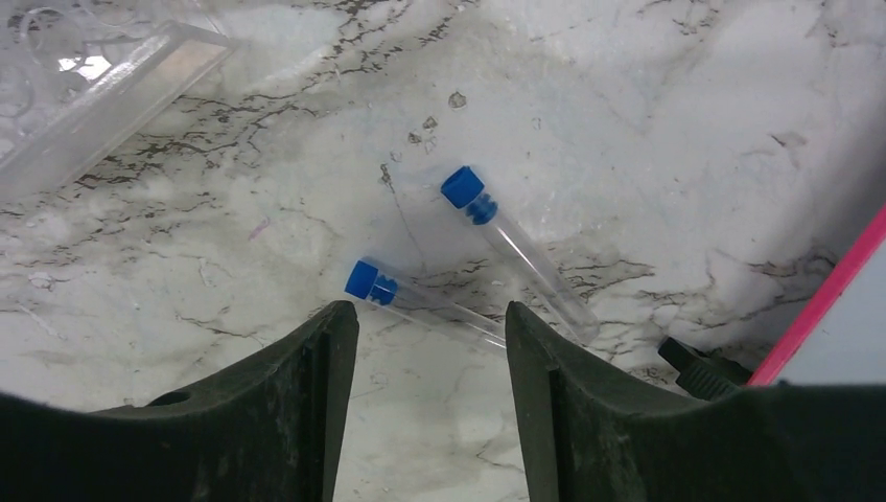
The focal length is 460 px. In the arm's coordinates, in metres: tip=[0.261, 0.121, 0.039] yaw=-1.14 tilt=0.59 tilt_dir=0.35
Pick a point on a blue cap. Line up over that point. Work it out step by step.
Blue cap: at (463, 187)
Where the gripper would land: (428, 283)
Offset right in the picture ≈ 0.013 m
Offset up in the picture ≈ 0.038 m
Picture right, in the arm's axes = (cos(yaw), sin(yaw)) = (cos(-1.14), sin(-1.14)) = (0.418, -0.909)
Picture up, in the arm's axes = (-sin(yaw), cos(yaw)) = (0.909, 0.418)
Move = offset right * picture right + offset up * picture up = 0.013 * (0.418, -0.909) + 0.038 * (0.909, 0.418) = (0.040, 0.004) m
Target = tip + move = (0.261, 0.121) + (0.040, 0.004) = (0.301, 0.125) m
Length of the move = sqrt(0.040^2 + 0.004^2) = 0.040 m
Lined up already (within 0.02 m)? 0.040 >= 0.02, so no
